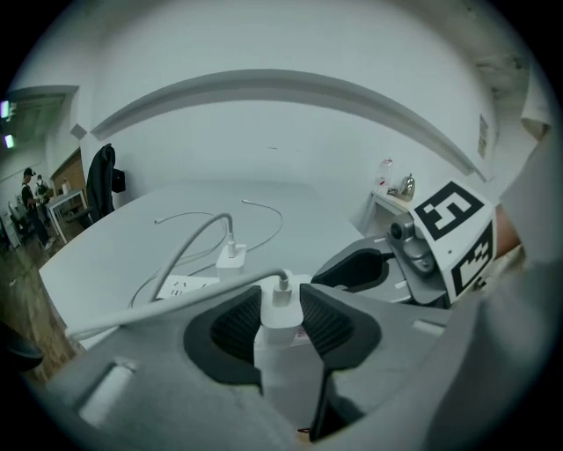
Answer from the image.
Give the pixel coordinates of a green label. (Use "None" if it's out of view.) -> None
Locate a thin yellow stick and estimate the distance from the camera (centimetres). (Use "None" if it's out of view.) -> None
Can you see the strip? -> yes
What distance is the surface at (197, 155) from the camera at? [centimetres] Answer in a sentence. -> The surface at (197, 155) has a depth from the camera of 92.6 centimeters.
